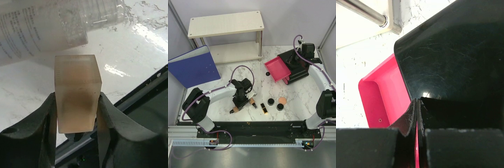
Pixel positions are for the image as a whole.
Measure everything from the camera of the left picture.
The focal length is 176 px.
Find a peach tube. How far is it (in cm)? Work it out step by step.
Position in the image: (77, 92)
Edge pixels: (55, 94), (100, 92)
Size in pixels = sqrt((100 - 55)^2 + (94 - 92)^2) = 45 px
Real size ≈ 3.2 cm
Distance = focal length * real size / size in pixels = 176 * 3.2 / 45 = 12.5 cm
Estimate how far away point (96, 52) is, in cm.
15.9
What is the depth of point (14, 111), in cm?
21.3
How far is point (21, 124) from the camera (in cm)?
8.1
